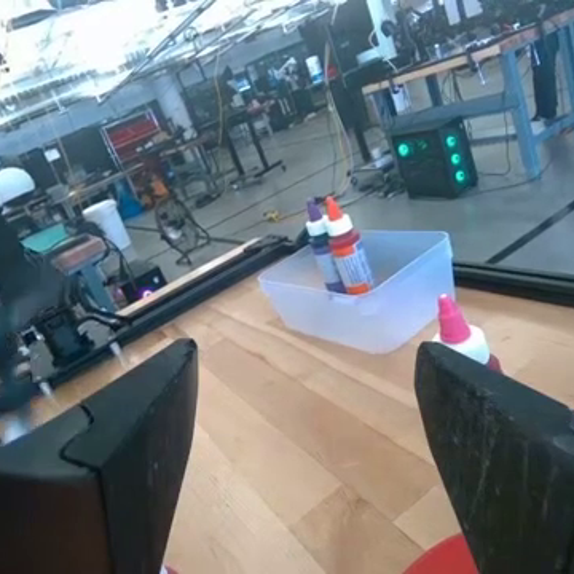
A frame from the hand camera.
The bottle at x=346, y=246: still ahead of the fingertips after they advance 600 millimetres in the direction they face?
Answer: Nope.
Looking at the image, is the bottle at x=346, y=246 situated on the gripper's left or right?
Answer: Right.
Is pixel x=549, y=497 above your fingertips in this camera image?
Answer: Nope.
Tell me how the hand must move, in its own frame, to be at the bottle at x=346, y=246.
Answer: 69 millimetres right / 79 millimetres down / 361 millimetres forward.
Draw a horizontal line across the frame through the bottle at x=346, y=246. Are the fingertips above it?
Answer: Nope.
